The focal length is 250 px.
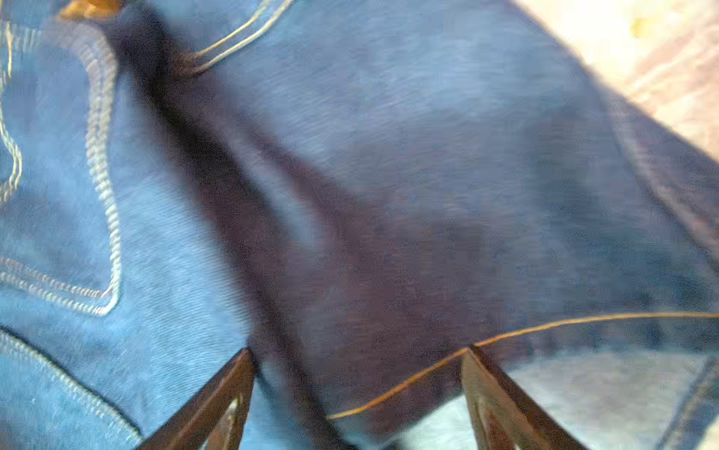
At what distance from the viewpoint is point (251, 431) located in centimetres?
9.3

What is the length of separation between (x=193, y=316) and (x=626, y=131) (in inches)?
7.09

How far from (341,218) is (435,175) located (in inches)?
1.68

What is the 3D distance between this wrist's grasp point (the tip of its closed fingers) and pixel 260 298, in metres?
0.042

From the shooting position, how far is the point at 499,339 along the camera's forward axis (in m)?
0.098

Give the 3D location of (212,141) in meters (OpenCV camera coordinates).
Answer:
(-0.062, -0.031, 0.111)

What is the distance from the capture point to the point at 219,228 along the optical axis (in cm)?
10.1

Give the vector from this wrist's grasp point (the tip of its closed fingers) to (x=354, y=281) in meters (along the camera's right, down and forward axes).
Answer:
(0.001, -0.027, 0.009)

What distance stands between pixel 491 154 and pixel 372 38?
0.227 feet

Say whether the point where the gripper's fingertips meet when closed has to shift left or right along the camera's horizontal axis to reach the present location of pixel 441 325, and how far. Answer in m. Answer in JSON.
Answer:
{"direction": "right", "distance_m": 0.036}

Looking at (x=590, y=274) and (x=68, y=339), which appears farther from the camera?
(x=68, y=339)

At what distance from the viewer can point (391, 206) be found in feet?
0.349

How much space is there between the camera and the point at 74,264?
0.365 feet

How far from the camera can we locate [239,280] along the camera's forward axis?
0.098m

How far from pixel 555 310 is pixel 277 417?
11.1 centimetres

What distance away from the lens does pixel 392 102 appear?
107mm

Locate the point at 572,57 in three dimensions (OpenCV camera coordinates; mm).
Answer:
(87, -60, 101)

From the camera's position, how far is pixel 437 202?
10.4cm

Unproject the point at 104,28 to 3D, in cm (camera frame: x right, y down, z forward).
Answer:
(-9.9, -7.0, 9.9)

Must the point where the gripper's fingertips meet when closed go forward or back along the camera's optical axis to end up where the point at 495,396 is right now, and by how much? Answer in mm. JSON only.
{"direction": "back", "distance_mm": 20}

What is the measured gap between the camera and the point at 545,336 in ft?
0.320

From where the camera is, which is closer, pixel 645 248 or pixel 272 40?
pixel 645 248

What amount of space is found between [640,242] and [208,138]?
17.6 cm

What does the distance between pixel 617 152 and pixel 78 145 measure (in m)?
0.205
